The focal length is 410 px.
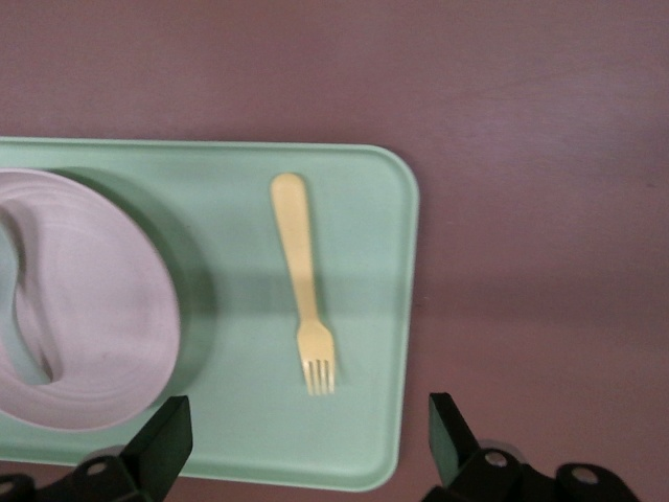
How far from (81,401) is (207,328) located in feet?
0.404

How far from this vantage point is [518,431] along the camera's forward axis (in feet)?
1.003

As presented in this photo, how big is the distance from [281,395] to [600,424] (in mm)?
240

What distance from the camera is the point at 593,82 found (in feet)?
0.784

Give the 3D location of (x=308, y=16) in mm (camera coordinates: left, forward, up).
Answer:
(17, 242, 142)

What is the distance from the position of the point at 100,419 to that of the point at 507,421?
0.311 meters

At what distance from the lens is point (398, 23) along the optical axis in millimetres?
239

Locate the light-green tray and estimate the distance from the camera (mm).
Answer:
(239,439), 325 mm

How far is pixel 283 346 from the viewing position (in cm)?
29.9

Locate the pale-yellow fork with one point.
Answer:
(301, 275)

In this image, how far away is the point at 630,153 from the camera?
24.8 centimetres

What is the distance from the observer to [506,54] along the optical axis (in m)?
0.239

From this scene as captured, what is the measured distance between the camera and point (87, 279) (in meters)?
0.292

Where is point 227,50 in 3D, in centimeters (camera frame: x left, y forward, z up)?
(6.9, 25.1, 12.6)

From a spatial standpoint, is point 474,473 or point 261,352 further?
point 261,352

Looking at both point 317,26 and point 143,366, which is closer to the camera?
point 317,26

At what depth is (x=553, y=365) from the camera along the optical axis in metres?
0.289

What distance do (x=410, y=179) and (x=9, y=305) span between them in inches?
11.40

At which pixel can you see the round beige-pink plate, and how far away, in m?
[95,303], 0.297 m

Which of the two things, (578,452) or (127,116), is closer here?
(127,116)
